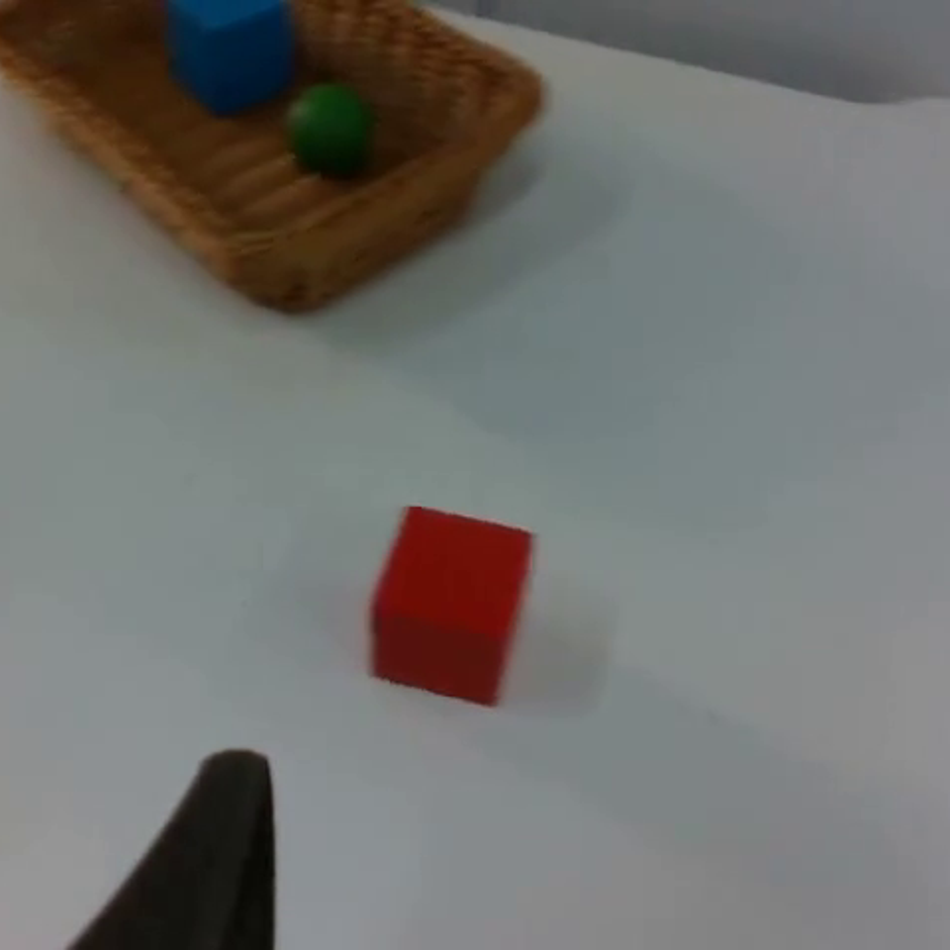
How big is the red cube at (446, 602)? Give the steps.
Physical span ≈ 6.6 cm
Edges: (426, 688), (467, 517)
Span in pixels = √((467 - 426)² + (688 - 517)²) = 176 px
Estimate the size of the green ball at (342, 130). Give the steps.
Physical span ≈ 4.3 cm
Edges: (287, 130), (373, 130)
Span in pixels = 373 - 287 = 86 px
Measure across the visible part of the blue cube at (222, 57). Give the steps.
Physical span ≈ 6.8 cm
Edges: (171, 57), (293, 57)
Span in pixels = 293 - 171 = 122 px
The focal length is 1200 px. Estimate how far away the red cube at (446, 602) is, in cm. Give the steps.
Depth = focal length · physical span / span in pixels = 1200 · 6.6 / 176 = 45.0 cm
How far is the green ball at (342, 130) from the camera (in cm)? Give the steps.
Depth = focal length · physical span / span in pixels = 1200 · 4.3 / 86 = 60.0 cm
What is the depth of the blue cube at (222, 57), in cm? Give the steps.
Depth = focal length · physical span / span in pixels = 1200 · 6.8 / 122 = 66.9 cm
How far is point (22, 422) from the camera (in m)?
0.55
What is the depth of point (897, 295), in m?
0.58
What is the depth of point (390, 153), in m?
0.65
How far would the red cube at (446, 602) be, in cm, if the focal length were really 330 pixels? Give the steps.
Depth = focal length · physical span / span in pixels = 330 · 6.6 / 176 = 12.4 cm
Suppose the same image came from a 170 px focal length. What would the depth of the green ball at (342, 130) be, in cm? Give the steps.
Depth = focal length · physical span / span in pixels = 170 · 4.3 / 86 = 8.5 cm
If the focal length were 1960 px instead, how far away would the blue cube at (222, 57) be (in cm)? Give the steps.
Depth = focal length · physical span / span in pixels = 1960 · 6.8 / 122 = 109.2 cm
